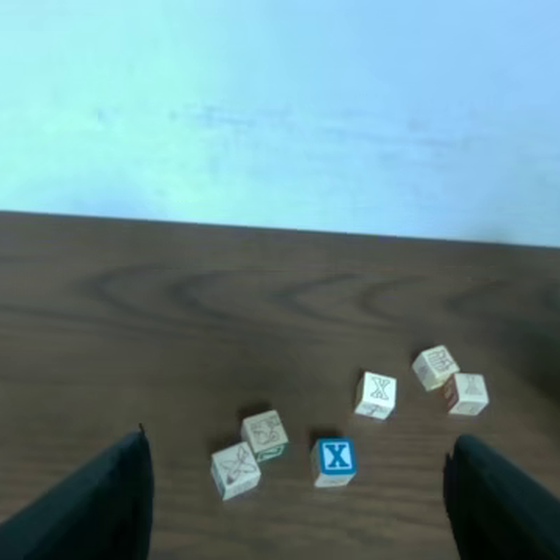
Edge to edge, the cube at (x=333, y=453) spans 3.5 centimetres.
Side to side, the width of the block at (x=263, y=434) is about 3.1 centimetres.
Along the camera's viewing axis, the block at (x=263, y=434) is 41.6 centimetres out.
